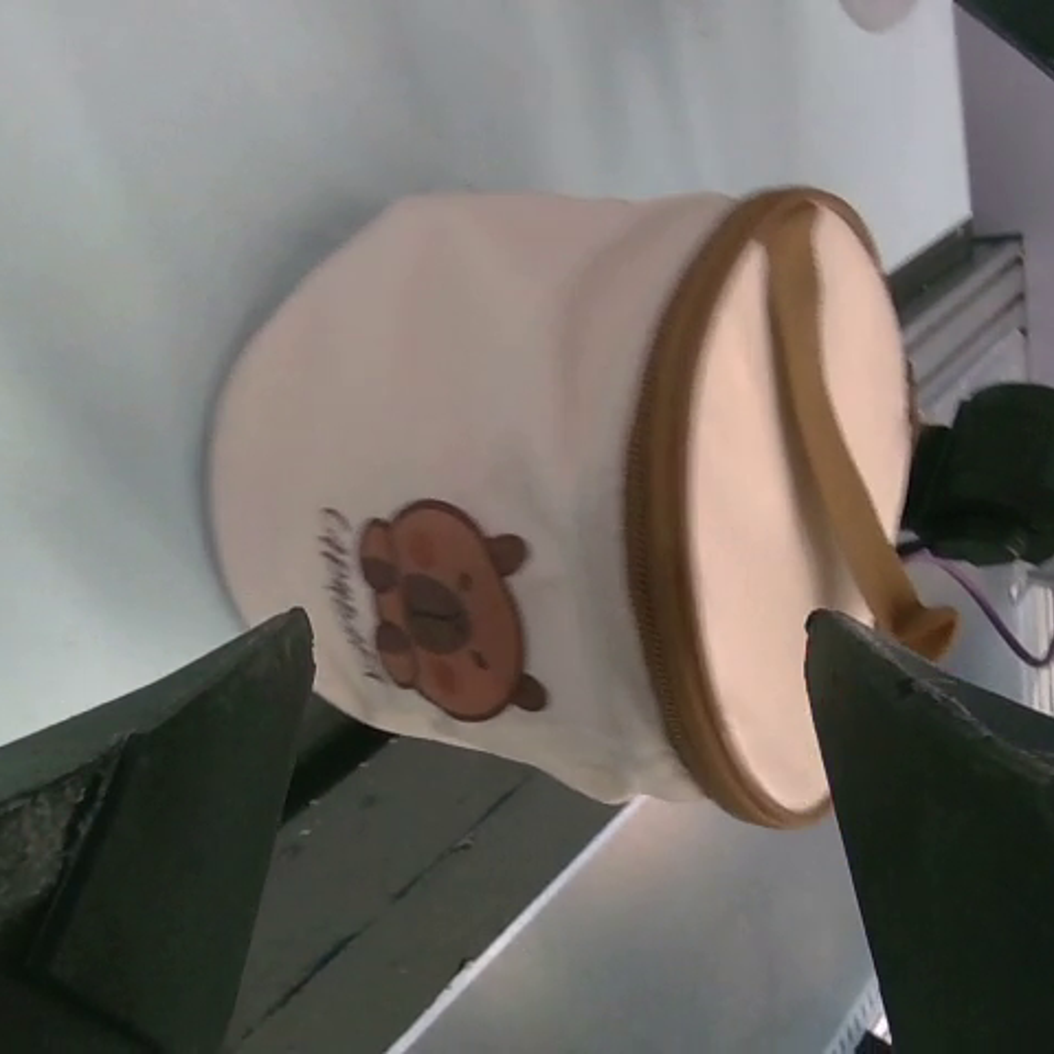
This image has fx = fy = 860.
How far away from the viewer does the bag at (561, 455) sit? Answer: About 7.6 inches.
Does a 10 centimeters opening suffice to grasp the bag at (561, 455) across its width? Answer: nope
